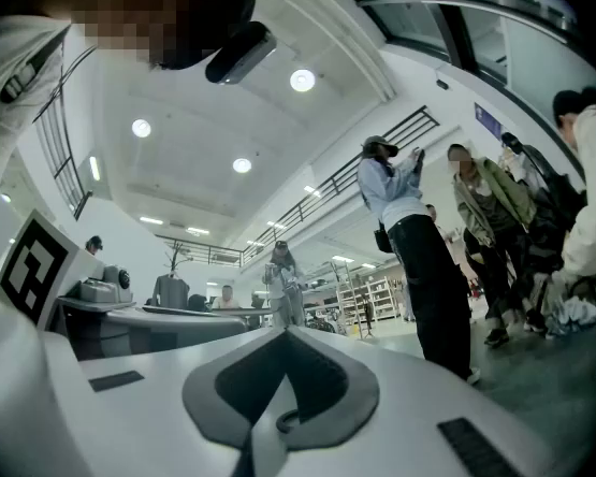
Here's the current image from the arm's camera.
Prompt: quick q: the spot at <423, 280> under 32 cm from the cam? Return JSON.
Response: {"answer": false}

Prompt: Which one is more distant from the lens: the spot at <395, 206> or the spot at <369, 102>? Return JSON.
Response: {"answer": "spot at <369, 102>"}

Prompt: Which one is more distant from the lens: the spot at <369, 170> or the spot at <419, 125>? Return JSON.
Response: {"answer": "spot at <419, 125>"}

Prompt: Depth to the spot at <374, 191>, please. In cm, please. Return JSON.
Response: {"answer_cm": 90.5}

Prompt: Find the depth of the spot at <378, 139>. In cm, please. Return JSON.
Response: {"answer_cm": 102.1}

